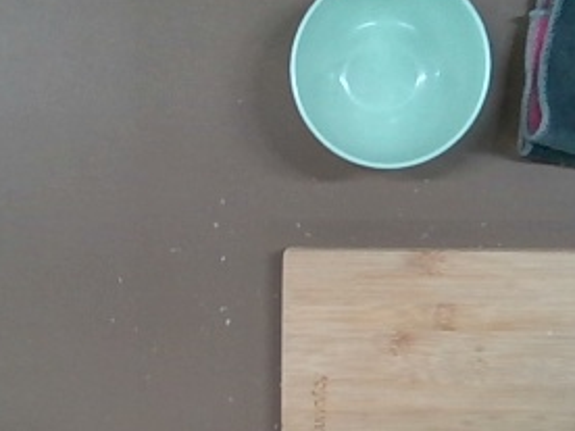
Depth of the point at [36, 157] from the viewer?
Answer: 55.6 centimeters
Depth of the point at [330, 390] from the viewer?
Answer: 55.3 centimeters
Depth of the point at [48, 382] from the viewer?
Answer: 56.9 centimeters
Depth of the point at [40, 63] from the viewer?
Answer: 55.1 centimeters
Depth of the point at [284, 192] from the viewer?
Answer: 55.7 centimeters
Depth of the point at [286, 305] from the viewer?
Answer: 54.9 centimeters
